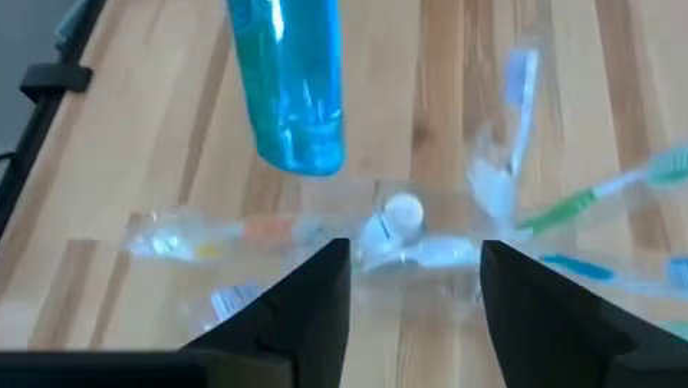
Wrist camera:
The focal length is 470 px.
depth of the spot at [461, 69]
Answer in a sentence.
I'd estimate 16.5 inches.
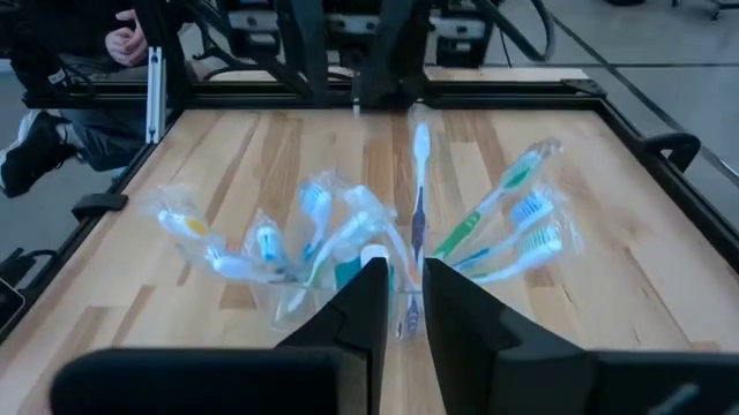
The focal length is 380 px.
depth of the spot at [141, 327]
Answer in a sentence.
I'd estimate 13.7 inches.
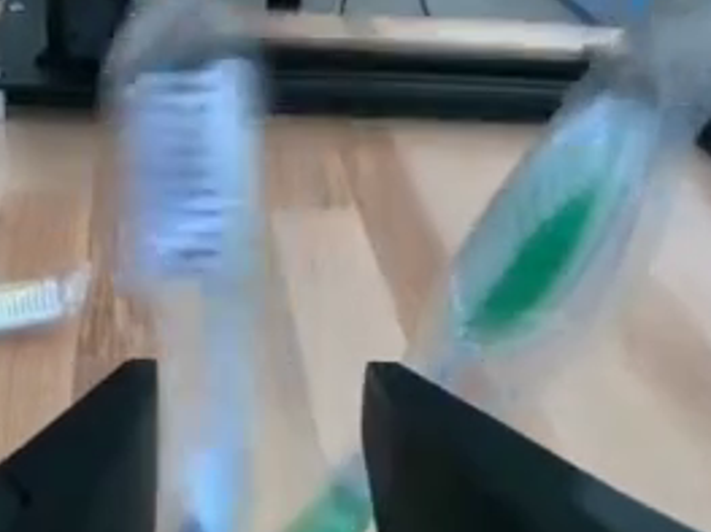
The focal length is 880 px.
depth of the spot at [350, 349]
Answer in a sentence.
I'd estimate 13.8 inches.
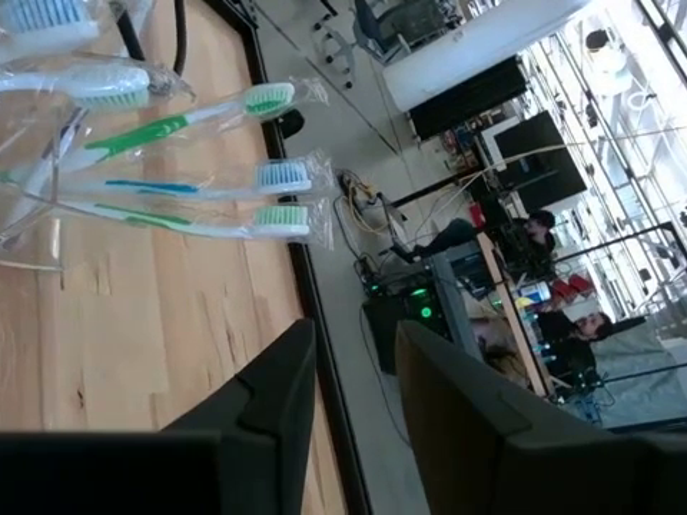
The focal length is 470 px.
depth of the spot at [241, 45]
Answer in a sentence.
I'd estimate 26.7 inches.
